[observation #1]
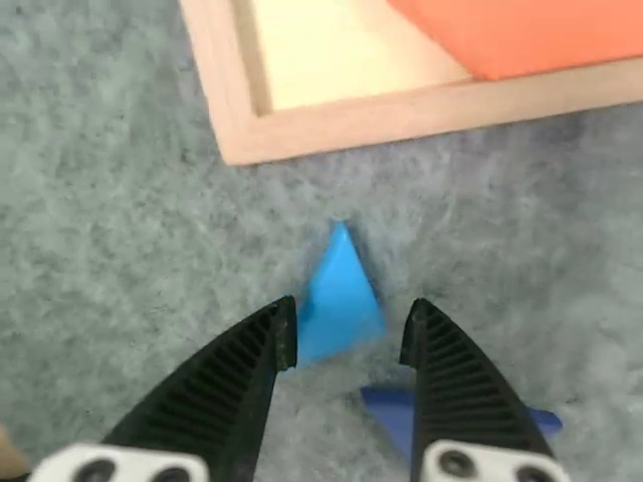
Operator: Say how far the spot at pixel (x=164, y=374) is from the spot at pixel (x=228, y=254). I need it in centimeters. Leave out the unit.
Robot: 4.5
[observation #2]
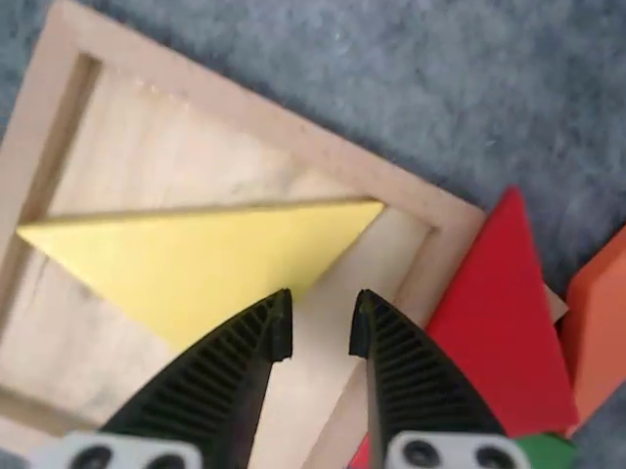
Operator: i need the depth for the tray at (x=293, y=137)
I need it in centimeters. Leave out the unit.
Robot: 11.7
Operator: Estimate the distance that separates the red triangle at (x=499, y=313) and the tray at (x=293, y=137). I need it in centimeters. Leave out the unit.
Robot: 7.4
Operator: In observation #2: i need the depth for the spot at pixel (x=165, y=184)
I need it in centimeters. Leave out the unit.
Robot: 12.3
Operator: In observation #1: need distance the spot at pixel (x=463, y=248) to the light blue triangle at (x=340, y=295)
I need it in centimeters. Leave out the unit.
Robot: 3.9
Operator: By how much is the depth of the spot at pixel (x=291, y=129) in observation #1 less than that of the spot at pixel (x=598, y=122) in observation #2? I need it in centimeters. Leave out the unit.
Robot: 2.4
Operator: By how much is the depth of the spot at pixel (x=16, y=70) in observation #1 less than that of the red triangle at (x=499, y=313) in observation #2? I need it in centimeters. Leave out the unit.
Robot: 2.2
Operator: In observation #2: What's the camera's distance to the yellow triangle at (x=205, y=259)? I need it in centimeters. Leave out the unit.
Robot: 12.4
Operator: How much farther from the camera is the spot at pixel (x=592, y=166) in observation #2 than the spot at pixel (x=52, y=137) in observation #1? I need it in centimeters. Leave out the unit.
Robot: 2.2
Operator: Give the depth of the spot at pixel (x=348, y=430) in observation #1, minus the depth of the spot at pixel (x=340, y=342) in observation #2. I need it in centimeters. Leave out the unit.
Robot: 2.2
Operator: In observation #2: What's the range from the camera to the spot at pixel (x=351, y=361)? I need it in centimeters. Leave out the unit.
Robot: 13.6
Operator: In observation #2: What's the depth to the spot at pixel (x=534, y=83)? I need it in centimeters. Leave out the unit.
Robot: 12.6
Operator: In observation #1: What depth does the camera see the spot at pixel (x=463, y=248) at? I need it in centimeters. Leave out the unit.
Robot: 13.2
